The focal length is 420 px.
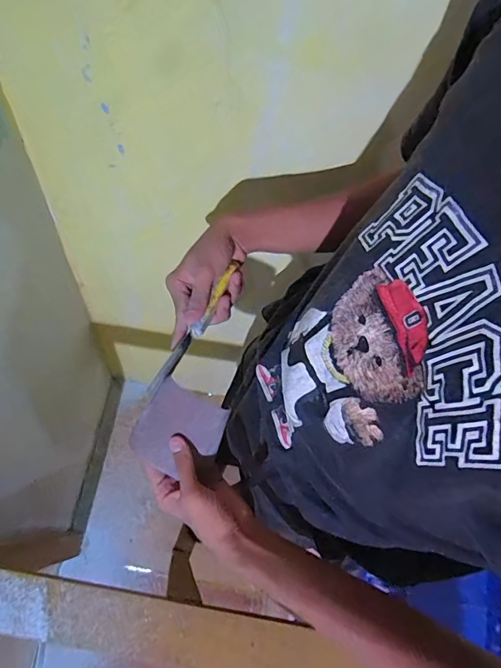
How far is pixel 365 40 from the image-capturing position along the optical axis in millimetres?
424

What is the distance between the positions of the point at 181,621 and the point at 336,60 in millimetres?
630

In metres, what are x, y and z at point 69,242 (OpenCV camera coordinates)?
(-0.366, -0.184, 0.788)

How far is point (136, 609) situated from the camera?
0.470 m

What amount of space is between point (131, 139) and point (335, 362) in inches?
16.63

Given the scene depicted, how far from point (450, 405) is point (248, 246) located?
31.4 cm

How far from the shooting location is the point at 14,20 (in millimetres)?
406

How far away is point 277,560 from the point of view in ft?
1.330

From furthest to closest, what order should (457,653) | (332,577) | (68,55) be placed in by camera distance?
1. (68,55)
2. (332,577)
3. (457,653)

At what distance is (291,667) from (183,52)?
68.3cm

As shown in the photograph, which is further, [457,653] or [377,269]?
[457,653]

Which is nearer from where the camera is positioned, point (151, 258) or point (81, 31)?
point (81, 31)

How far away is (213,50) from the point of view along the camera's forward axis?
1.445ft

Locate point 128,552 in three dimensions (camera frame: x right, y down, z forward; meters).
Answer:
(-0.392, 0.686, 1.280)

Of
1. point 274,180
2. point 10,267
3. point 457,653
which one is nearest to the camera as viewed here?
point 457,653

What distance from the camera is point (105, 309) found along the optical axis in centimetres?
95.8

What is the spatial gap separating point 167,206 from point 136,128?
0.444 feet

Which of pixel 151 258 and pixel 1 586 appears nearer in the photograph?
pixel 1 586

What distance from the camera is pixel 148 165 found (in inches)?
23.01

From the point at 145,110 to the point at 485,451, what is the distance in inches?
20.10

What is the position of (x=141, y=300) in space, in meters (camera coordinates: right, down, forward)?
(-0.261, -0.079, 0.949)

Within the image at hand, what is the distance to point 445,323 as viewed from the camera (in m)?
0.240

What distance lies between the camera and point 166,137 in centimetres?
54.5
